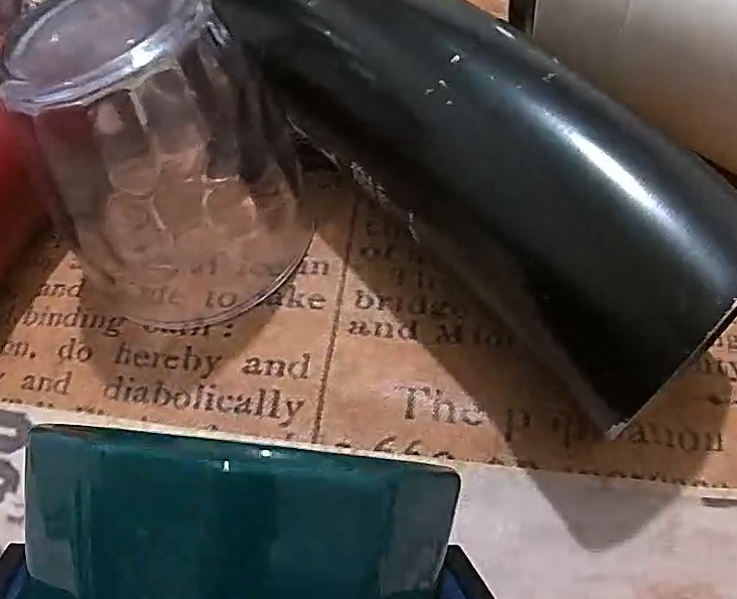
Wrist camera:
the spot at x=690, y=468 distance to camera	143 mm.
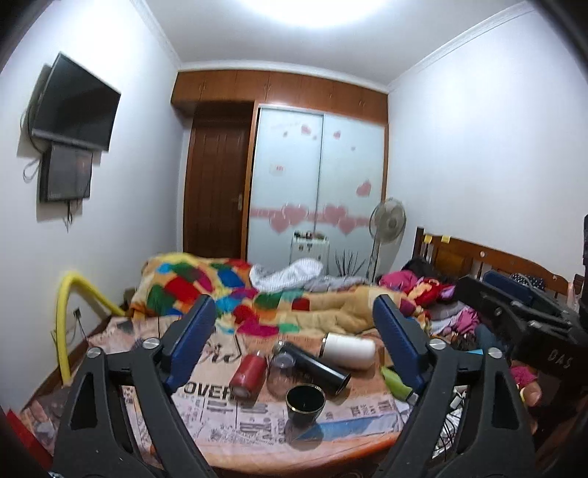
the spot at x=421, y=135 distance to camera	1715 mm.
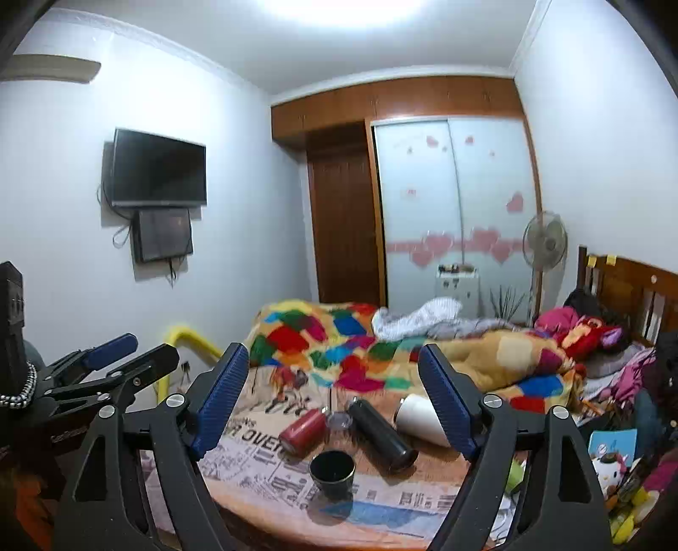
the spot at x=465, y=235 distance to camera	2048 mm.
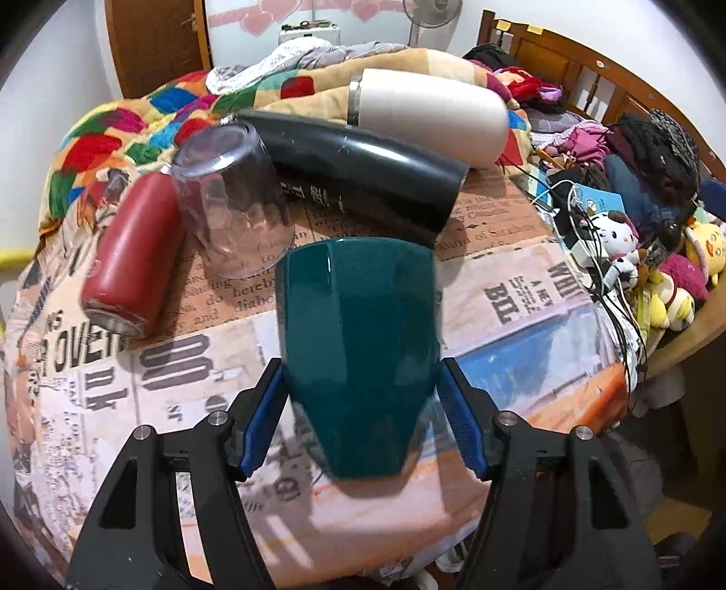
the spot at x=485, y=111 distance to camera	181 mm.
